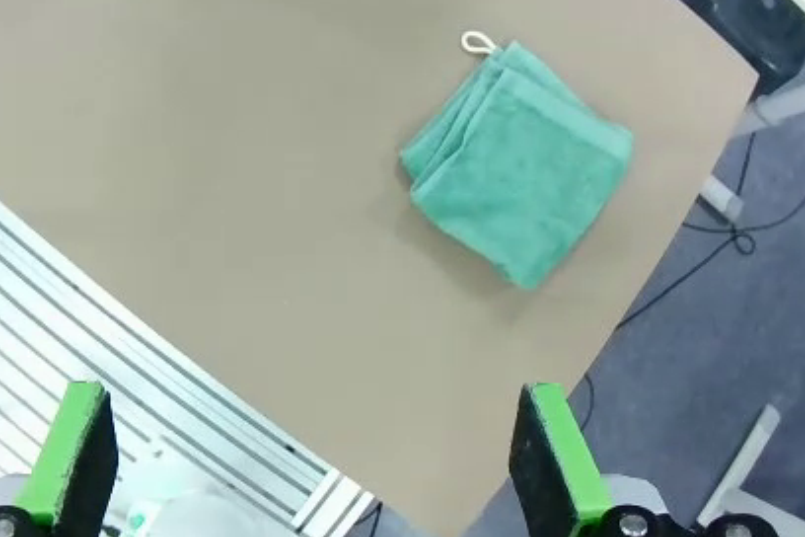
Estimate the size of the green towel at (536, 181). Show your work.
Physical size ≈ 17.3 cm
Edge pixels: (444, 107), (588, 224)
Size in pixels = √((588 − 444)² + (224 − 107)²) = 186 px
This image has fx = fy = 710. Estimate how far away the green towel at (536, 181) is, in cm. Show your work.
Depth = focal length × physical size ÷ size in pixels = 710 × 17.3 ÷ 186 = 66.0 cm
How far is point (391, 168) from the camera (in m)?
0.664
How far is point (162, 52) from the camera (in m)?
0.671
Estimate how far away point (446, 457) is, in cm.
63.5
